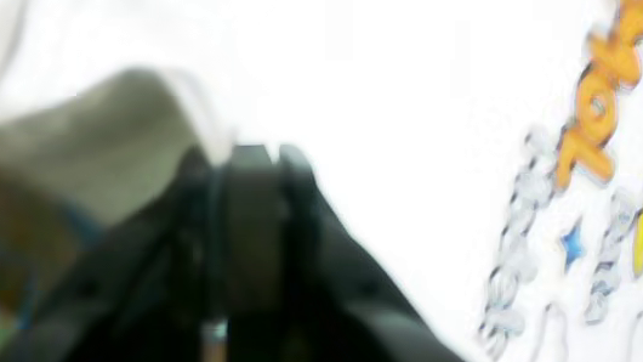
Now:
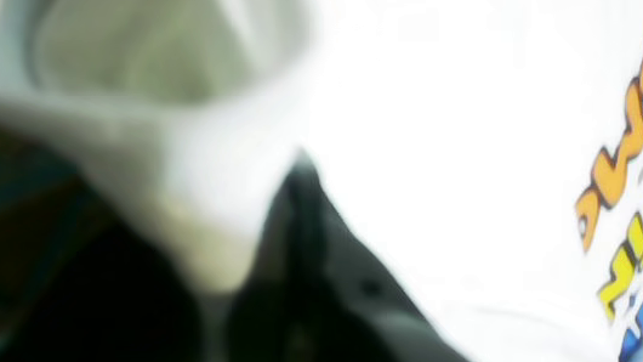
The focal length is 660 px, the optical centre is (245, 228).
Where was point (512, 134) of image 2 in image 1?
[436, 26]
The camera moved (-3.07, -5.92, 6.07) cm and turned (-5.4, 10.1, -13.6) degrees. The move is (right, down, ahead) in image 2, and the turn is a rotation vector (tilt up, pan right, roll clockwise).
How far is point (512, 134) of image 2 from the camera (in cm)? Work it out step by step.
In image 1: (436, 26)
Lens distortion: small
Corrected for the turn = (436, 26) rotated by (5.4, -10.1, 13.6) degrees = (368, 3)
Disparity in x = 368 - 512 = -144 px
Pixels from centre = 368 - 245 = 123 px
Depth = (focal length · move right - pixels from centre · move ahead) / disparity = (660 · (-3.07) - 123 · 6.07) / (-144) = (-2026.2 - 746.61) / (-144) = -2772.81 / (-144) = 19.3 cm
